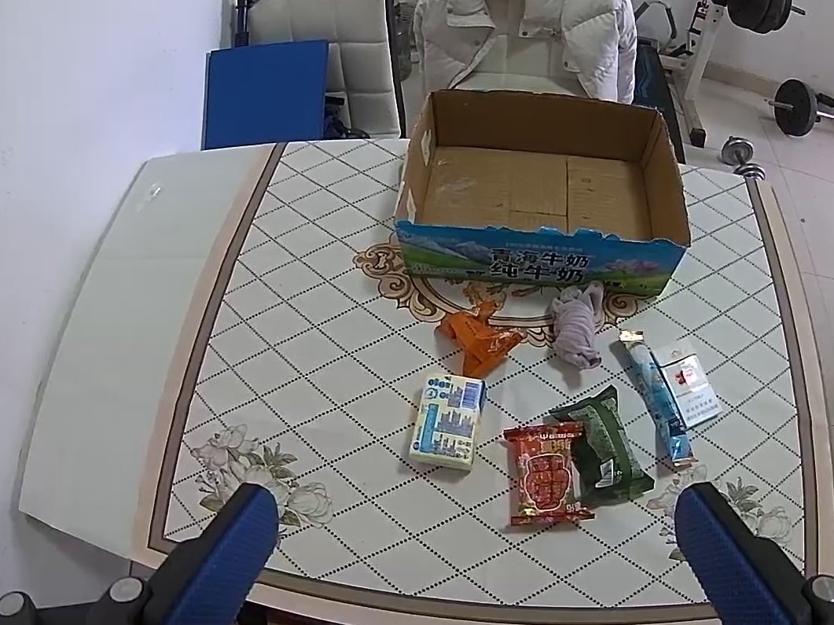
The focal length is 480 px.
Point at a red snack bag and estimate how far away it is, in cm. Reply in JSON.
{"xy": [543, 471], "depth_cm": 47.9}
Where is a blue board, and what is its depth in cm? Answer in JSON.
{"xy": [264, 91], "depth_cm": 91.9}
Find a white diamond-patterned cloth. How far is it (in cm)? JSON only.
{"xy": [303, 404], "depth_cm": 53.8}
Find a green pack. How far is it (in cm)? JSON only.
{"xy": [604, 461], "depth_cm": 47.6}
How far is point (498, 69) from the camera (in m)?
1.246
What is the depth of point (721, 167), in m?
1.680
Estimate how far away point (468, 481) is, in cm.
50.0
